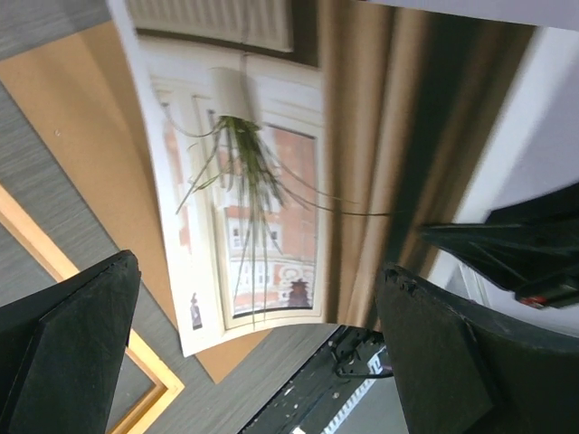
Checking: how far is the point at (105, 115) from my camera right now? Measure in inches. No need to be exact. 15 inches
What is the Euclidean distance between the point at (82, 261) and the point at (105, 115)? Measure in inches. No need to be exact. 6 inches
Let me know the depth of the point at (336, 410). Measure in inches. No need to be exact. 24 inches
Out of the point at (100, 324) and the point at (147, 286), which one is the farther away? the point at (147, 286)
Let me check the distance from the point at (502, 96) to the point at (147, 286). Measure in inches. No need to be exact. 14 inches
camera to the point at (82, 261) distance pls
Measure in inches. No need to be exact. 15 inches
